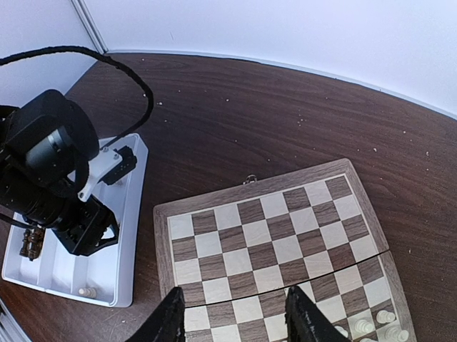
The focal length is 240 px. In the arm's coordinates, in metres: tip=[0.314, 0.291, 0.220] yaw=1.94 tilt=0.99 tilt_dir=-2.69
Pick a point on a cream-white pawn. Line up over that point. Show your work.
Cream-white pawn: pixel (364, 327)
Going straight down, the gripper lands at: (257, 304)
Error right in the image ≈ 0.124 m
Error up in the image ≈ -0.046 m
Image right, in the arm's axes = (cos(yaw), sin(yaw)) = (cos(1.94), sin(1.94)) = (-0.361, 0.933)
Image up, in the arm's axes = (-sin(yaw), cos(yaw)) = (-0.933, -0.361)
Move = error right * image right + error up * image up = 0.124 * (-0.361, 0.933) + (-0.046) * (-0.933, -0.361) = (-0.002, 0.132) m
New position = tip + move = (0.314, 0.291) + (-0.002, 0.132) = (0.312, 0.423) m
Length of the move = sqrt((-0.002)^2 + 0.132^2) = 0.132 m
Already lined up (within 0.02 m)? 0.132 >= 0.02, so no
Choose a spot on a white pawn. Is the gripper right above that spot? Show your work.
White pawn: pixel (384, 317)
Going straight down, the gripper lands at: (257, 304)
Error right in the image ≈ 0.146 m
Error up in the image ≈ -0.038 m
Image right, in the arm's axes = (cos(yaw), sin(yaw)) = (cos(1.94), sin(1.94)) = (-0.361, 0.933)
Image up, in the arm's axes = (-sin(yaw), cos(yaw)) = (-0.933, -0.361)
Move = error right * image right + error up * image up = 0.146 * (-0.361, 0.933) + (-0.038) * (-0.933, -0.361) = (-0.017, 0.150) m
New position = tip + move = (0.314, 0.291) + (-0.017, 0.150) = (0.297, 0.441) m
Length of the move = sqrt((-0.017)^2 + 0.150^2) = 0.151 m
Lined up (within 0.02 m)? 0.151 >= 0.02, so no
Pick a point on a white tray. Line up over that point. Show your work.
White tray: pixel (58, 273)
Going straight down, the gripper lands at: (257, 304)
Error right in the image ≈ -0.320 m
Error up in the image ≈ 0.018 m
Image right, in the arm's axes = (cos(yaw), sin(yaw)) = (cos(1.94), sin(1.94)) = (-0.361, 0.933)
Image up, in the arm's axes = (-sin(yaw), cos(yaw)) = (-0.933, -0.361)
Move = error right * image right + error up * image up = -0.320 * (-0.361, 0.933) + 0.018 * (-0.933, -0.361) = (0.099, -0.305) m
New position = tip + move = (0.314, 0.291) + (0.099, -0.305) = (0.413, -0.014) m
Length of the move = sqrt(0.099^2 + (-0.305)^2) = 0.321 m
Already lined up (within 0.02 m)? 0.321 >= 0.02, so no
